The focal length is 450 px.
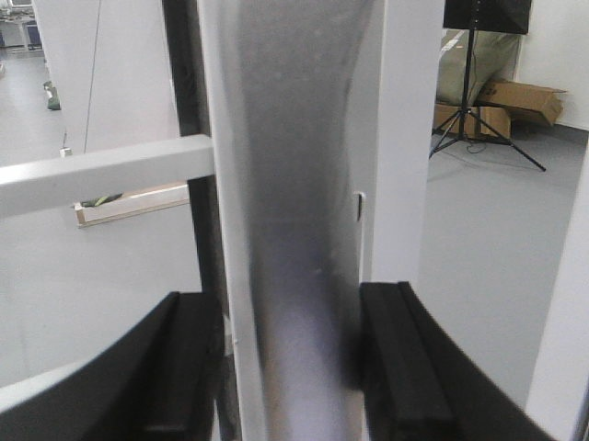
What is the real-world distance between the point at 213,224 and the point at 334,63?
19.2 cm

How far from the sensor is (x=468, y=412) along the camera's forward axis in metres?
0.071

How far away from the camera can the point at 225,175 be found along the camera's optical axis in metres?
0.101

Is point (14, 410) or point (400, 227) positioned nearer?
point (14, 410)

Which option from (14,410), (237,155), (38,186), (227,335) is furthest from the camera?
(227,335)

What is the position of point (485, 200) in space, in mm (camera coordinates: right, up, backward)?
(1020, 0, -2343)

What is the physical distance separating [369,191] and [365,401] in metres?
0.197

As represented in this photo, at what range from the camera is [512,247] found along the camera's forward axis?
1.923 meters

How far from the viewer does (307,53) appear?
93mm

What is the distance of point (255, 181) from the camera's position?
9.9cm

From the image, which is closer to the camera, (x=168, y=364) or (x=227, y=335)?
(x=168, y=364)

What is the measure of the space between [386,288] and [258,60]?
58 mm

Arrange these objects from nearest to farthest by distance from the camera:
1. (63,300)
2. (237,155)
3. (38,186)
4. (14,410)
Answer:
(14,410), (237,155), (38,186), (63,300)

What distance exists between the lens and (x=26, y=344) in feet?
4.997

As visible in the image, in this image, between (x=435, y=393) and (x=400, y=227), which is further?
(x=400, y=227)

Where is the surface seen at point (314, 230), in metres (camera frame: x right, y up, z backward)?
(0.007, -0.007, -0.103)

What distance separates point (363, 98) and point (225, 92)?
0.196 meters

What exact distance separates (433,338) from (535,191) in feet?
8.670

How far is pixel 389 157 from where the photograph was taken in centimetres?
28.2

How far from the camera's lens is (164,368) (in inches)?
3.41

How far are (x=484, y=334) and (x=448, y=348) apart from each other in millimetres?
1545

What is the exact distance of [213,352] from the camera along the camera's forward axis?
0.321 feet

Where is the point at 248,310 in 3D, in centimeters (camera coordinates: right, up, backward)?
(-0.8, -2.5, -10.7)
